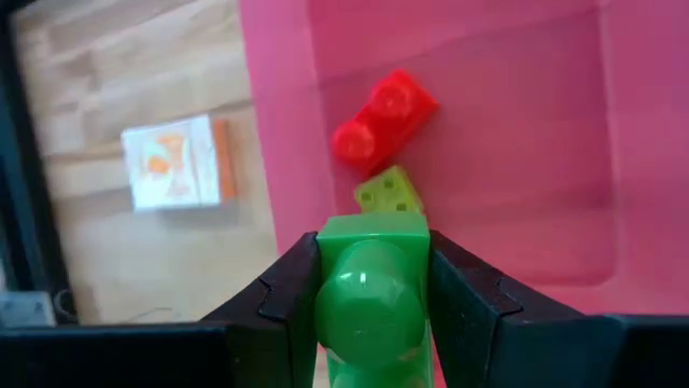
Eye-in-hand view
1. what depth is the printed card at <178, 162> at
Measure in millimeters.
About 274 millimeters
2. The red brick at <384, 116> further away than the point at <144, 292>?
No
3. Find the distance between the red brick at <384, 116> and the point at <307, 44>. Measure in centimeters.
About 9.2 centimeters
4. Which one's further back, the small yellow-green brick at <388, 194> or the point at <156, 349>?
The small yellow-green brick at <388, 194>
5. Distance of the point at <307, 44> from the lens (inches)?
About 9.5 inches
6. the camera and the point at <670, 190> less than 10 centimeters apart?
No
